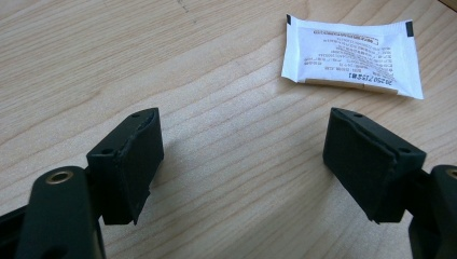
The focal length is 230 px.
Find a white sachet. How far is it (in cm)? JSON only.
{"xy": [340, 55], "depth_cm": 11.8}
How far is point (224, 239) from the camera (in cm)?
8.9
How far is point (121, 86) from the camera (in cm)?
11.8
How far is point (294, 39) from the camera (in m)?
0.127
